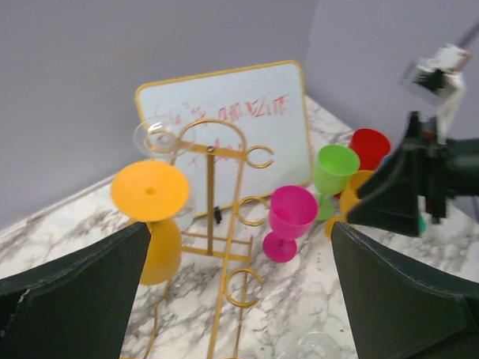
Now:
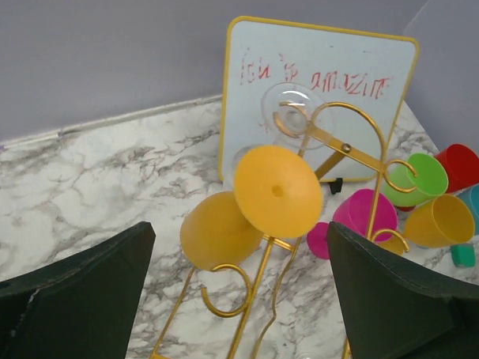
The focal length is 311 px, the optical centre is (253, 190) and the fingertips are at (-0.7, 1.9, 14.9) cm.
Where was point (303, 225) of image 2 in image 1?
[175, 208]
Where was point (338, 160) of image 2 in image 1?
[213, 162]
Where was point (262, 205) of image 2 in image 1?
[139, 202]
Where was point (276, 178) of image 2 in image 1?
[147, 182]
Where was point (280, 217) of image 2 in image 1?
[154, 207]
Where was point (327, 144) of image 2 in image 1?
[193, 150]
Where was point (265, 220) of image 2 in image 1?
[145, 214]
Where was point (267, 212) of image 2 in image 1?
[143, 206]
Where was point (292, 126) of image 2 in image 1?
[162, 145]
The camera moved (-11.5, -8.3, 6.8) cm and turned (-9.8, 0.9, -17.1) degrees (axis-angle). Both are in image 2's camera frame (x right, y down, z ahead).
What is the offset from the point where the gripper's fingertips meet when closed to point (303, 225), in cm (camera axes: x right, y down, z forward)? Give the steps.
Same point in image 1: (175, 208)
Lens distortion: small
Corrected for the turn = (175, 208) rotated by (9.8, -0.9, 17.1) degrees = (175, 130)
Disparity in x = 175 − 303 = -128 px
Pixels from centre = 175 − 253 = -78 px
Depth = (focal length × move right − pixels from centre × move ahead) ÷ disparity = (311 × (-11.5) − (-78) × 6.8) ÷ (-128) = (-3576.5 − (-530.4)) ÷ (-128) = -3046.1 ÷ (-128) = 23.8 cm
Right of the camera = (x − centre x) × depth ÷ focal length = (303 − 253) × 23.8 ÷ 311 = 3.8 cm
Down from the camera = (y − centre y) × depth ÷ focal length = (225 − 190) × 23.8 ÷ 311 = 2.7 cm
Offset = (right, down, depth) − fingertips = (3.8, 2.7, 23.8) − (-0.7, 1.9, 14.9) = (4.5, 0.8, 8.9) cm
Between the fingers? no
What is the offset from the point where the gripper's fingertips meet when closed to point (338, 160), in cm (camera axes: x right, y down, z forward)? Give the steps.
Same point in image 1: (213, 162)
Lens distortion: small
Corrected for the turn = (213, 162) rotated by (9.8, -0.9, 17.1) degrees = (225, 96)
Disparity in x = 225 − 338 = -113 px
Pixels from centre = 225 − 253 = -28 px
Depth = (focal length × move right − pixels from centre × move ahead) ÷ disparity = (311 × (-11.5) − (-28) × 6.8) ÷ (-113) = (-3576.5 − (-190.4)) ÷ (-113) = -3386.1 ÷ (-113) = 30.0 cm
Right of the camera = (x − centre x) × depth ÷ focal length = (338 − 253) × 30.0 ÷ 311 = 8.2 cm
Down from the camera = (y − centre y) × depth ÷ focal length = (160 − 190) × 30.0 ÷ 311 = -2.9 cm
Offset = (right, down, depth) − fingertips = (8.2, -2.9, 30.0) − (-0.7, 1.9, 14.9) = (8.9, -4.8, 15.1) cm
Between the fingers? no
